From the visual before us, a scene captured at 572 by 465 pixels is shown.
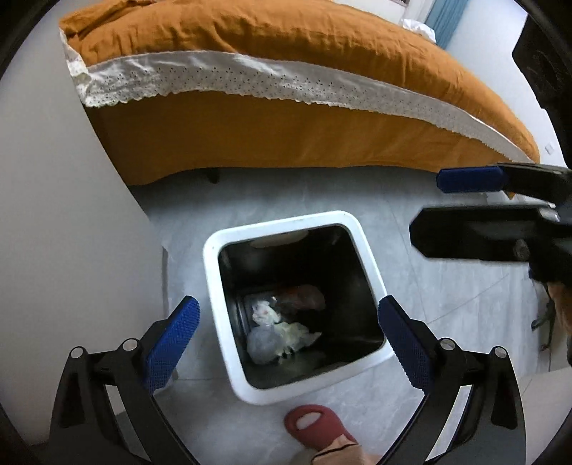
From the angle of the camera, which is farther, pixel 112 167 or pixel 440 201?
pixel 440 201

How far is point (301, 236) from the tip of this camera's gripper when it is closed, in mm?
172

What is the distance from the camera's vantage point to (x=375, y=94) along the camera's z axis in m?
0.35

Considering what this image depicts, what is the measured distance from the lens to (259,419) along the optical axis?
1.278 feet

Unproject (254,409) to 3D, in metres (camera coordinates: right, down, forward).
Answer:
(-0.073, 0.405, 0.401)

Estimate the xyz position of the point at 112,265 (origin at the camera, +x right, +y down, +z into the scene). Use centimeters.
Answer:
(-23.8, 3.8, 23.1)

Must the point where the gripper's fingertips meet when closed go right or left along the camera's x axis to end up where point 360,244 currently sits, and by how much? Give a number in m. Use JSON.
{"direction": "right", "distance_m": 0.099}

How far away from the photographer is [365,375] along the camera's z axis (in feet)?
1.52

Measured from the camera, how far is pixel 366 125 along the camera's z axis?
0.44 m

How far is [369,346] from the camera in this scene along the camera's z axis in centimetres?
25.6

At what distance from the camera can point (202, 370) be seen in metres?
0.42

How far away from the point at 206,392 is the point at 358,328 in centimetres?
38.6

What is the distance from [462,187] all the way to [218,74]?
363 mm

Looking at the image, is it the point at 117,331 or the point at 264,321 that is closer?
the point at 117,331

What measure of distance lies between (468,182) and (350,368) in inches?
8.76

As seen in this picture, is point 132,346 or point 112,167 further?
point 112,167

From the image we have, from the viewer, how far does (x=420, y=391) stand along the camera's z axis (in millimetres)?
446

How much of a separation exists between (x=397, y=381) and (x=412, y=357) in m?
0.59

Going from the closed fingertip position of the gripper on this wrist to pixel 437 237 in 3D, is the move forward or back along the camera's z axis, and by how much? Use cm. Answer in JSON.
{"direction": "back", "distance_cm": 6.9}

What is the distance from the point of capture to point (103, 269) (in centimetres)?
20.8

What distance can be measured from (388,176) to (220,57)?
0.73 metres

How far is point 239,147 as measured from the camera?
46.1 centimetres

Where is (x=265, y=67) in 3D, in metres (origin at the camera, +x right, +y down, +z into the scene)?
(-0.033, -0.279, 0.282)

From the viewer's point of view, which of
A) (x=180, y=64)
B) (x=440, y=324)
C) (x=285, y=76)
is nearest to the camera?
(x=180, y=64)

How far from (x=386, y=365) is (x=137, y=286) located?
2.003 feet

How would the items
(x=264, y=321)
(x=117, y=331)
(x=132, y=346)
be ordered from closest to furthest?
(x=132, y=346), (x=117, y=331), (x=264, y=321)

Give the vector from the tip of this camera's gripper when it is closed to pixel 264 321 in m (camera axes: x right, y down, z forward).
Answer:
(-0.047, 0.148, 0.325)
